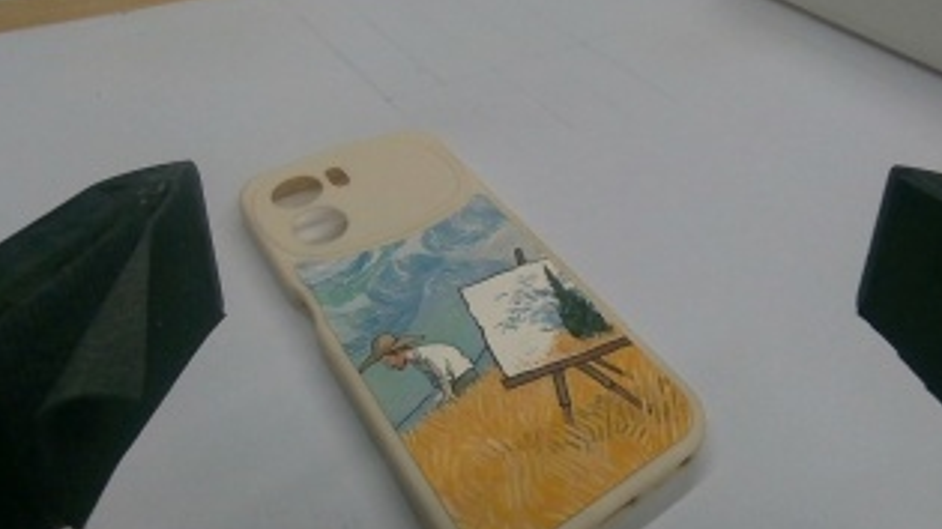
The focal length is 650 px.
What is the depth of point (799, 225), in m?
0.325
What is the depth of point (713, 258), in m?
0.307
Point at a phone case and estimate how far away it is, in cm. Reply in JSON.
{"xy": [533, 419], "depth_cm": 21.9}
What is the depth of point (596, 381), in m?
0.231
